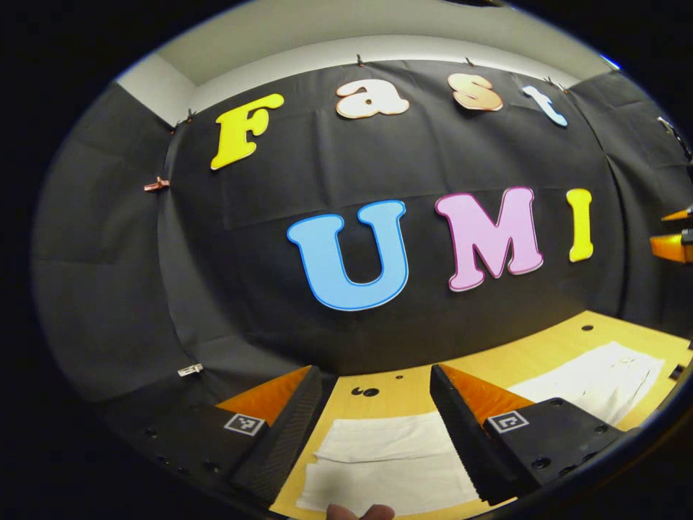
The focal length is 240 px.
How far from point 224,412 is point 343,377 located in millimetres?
894

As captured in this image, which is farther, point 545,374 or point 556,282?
point 556,282

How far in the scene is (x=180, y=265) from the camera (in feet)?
2.209

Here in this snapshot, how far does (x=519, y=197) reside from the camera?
556 mm

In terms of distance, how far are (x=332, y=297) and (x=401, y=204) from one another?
352 mm

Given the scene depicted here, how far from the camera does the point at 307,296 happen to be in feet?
2.201

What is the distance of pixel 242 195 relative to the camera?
0.642 m

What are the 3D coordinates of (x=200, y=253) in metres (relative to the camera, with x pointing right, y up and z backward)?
(-0.508, 0.029, -0.685)

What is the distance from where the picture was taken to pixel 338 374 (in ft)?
2.629

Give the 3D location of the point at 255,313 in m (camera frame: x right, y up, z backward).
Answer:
(-0.306, -0.198, -0.706)

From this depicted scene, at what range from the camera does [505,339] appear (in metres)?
0.663

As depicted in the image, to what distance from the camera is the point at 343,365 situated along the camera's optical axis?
2.517 ft

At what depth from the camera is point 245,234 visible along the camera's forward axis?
656 millimetres

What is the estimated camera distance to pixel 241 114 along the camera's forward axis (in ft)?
2.042

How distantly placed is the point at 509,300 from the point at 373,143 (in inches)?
28.15

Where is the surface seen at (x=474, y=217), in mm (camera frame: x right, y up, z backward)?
(361, 142, -575)

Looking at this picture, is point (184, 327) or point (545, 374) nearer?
point (545, 374)

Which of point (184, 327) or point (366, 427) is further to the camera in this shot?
point (184, 327)

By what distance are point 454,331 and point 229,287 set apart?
75.9 cm

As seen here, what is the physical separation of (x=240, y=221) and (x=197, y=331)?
1.553 ft

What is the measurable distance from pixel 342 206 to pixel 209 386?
0.859 metres
